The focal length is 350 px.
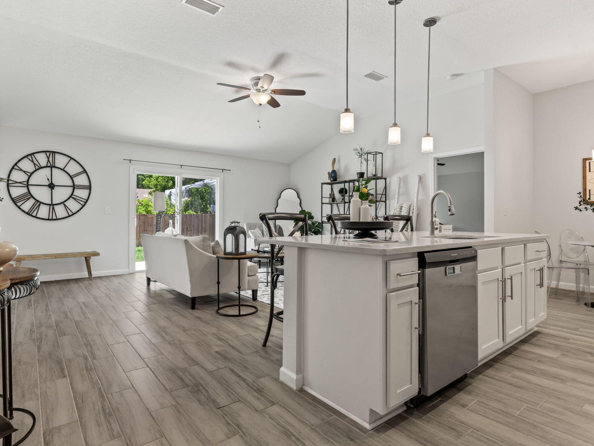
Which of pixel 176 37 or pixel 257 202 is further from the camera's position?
pixel 257 202

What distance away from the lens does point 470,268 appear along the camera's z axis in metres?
2.13

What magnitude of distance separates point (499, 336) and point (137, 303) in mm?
3769

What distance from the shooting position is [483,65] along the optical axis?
178 inches

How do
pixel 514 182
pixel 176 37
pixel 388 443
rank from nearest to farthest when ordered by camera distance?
pixel 388 443, pixel 176 37, pixel 514 182

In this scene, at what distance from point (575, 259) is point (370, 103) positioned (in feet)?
13.1

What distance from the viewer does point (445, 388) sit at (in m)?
2.14

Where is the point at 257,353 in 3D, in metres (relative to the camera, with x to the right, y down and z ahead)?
(-0.30, 1.00, 2.66)

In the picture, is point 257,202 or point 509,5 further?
point 257,202

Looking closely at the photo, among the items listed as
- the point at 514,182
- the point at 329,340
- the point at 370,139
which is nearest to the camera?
the point at 329,340

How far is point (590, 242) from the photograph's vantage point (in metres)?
4.83

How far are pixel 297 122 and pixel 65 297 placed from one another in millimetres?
4929

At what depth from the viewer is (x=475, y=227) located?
24.8 feet

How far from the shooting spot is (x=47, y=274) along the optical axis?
5707 millimetres

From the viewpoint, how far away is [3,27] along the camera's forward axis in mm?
3737

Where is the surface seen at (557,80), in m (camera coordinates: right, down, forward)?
(3.72, -2.04, 4.98)

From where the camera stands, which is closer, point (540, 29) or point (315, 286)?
point (315, 286)

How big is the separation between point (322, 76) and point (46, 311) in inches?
179

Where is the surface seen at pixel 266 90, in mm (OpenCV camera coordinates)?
(-398, -1730, 4548)

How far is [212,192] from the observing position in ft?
25.4

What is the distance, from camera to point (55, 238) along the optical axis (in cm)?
581

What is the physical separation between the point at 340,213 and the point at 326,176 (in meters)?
1.07

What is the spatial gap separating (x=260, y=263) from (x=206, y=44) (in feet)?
13.3
